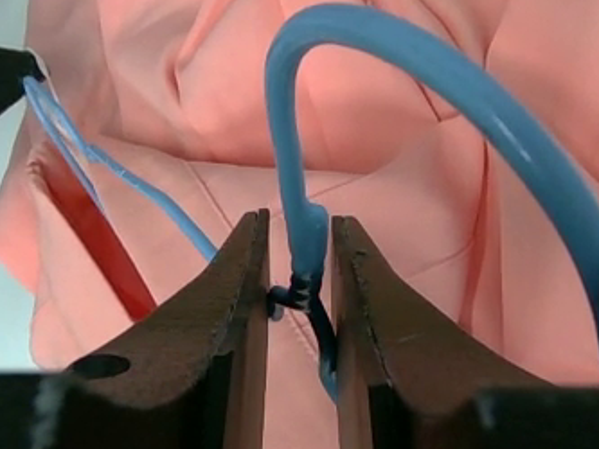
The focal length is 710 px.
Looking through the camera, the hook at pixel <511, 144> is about 9.0 cm away.
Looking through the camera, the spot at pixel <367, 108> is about 28.7 cm away.
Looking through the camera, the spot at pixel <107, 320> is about 31.0 cm away.
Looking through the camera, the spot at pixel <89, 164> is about 30.2 cm away.
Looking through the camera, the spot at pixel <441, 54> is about 9.0 cm away.
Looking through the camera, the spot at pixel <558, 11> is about 26.1 cm away.
